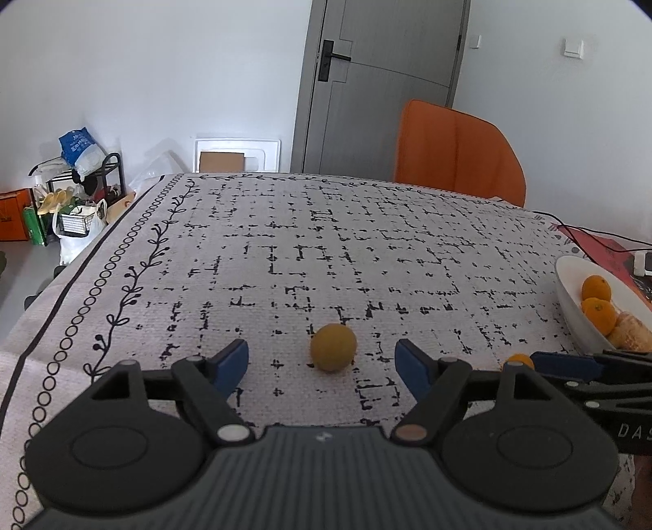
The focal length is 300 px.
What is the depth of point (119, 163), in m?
1.331
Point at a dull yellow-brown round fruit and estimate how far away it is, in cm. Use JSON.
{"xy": [333, 345], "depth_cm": 16.1}
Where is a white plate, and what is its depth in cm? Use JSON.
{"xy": [571, 271], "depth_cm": 26.3}
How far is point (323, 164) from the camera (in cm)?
160.7
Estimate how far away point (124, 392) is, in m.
0.077
